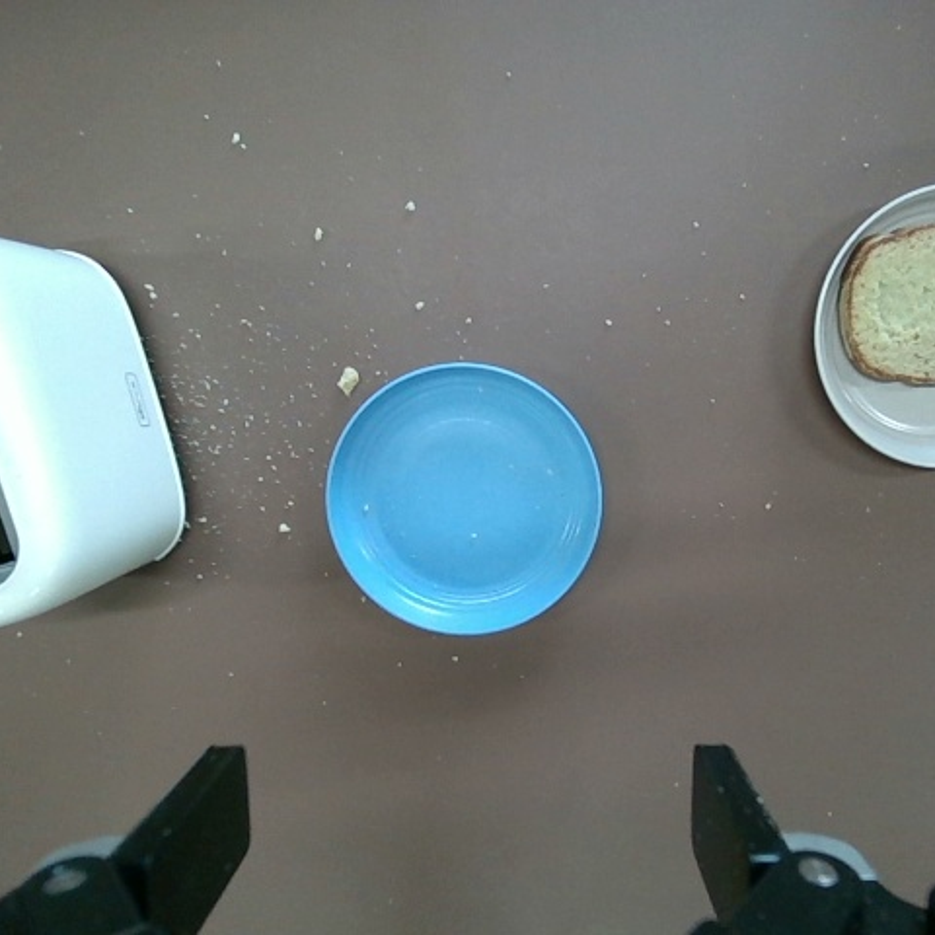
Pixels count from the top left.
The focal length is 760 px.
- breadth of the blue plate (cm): 20
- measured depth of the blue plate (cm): 56
